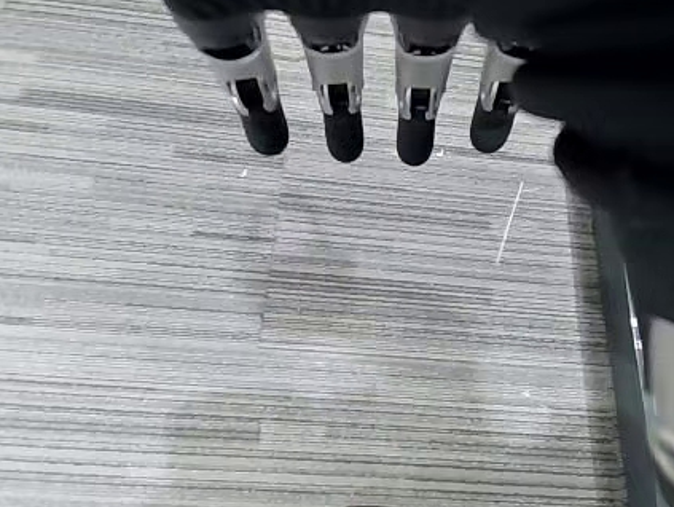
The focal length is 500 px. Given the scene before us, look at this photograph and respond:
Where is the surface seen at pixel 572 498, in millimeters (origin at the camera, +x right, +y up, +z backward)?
(275, -288, -544)

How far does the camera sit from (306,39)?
142 mm

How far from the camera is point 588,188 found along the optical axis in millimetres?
56

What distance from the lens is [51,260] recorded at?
657 mm

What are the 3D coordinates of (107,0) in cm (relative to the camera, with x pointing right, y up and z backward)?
(-34.2, 38.3, -83.0)

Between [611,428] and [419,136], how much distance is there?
567 millimetres

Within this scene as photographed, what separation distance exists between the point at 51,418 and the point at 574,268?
0.66 m

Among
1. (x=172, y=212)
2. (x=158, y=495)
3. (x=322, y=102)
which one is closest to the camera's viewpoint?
(x=322, y=102)

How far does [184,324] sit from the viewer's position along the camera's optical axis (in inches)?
24.65

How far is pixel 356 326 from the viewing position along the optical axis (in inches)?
24.59

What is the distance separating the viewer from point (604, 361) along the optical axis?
608mm

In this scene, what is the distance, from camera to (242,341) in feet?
2.02

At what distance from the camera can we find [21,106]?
0.75 metres

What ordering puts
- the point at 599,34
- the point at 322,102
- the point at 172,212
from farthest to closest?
1. the point at 172,212
2. the point at 322,102
3. the point at 599,34

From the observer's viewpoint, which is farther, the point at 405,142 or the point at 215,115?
the point at 215,115

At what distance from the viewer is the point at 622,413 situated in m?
0.56

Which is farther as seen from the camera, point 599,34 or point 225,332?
point 225,332

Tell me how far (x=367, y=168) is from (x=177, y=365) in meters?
0.36

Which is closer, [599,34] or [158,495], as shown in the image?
[599,34]

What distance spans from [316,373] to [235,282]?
154 mm

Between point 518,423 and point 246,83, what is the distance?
0.55 metres

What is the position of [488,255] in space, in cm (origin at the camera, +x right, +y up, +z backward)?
(20.9, -0.3, -66.6)

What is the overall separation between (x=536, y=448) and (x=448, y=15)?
601mm
